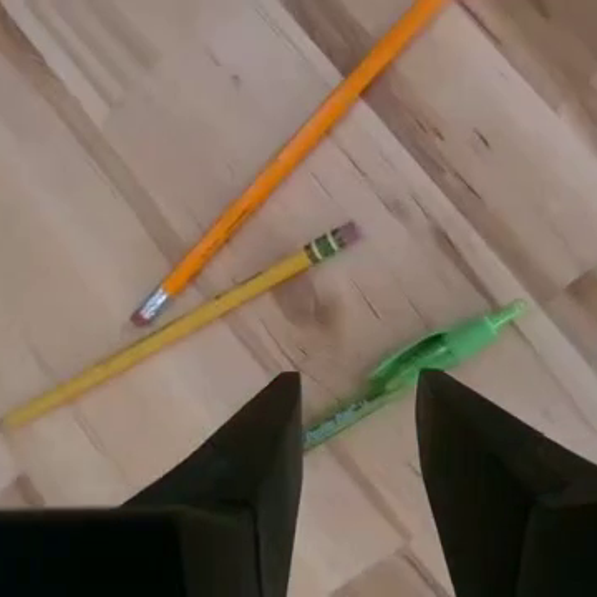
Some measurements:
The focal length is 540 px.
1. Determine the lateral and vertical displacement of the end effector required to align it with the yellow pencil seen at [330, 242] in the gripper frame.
Left: 0.2 centimetres, then up: 0.6 centimetres.
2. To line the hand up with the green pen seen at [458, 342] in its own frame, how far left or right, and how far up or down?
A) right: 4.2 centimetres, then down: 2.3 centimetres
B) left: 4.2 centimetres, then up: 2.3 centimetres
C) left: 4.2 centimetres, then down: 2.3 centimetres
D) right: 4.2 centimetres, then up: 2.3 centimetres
A) right: 4.2 centimetres, then down: 2.3 centimetres
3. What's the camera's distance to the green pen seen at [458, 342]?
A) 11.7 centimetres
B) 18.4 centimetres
B) 18.4 centimetres
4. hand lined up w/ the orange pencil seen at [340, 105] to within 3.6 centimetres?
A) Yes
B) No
B) No
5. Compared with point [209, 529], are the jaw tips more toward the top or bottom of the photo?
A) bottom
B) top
B) top
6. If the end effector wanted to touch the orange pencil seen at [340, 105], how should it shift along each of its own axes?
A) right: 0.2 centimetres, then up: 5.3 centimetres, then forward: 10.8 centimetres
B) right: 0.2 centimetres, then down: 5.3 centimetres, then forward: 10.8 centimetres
A) right: 0.2 centimetres, then up: 5.3 centimetres, then forward: 10.8 centimetres
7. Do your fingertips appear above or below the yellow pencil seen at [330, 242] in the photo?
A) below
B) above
A) below
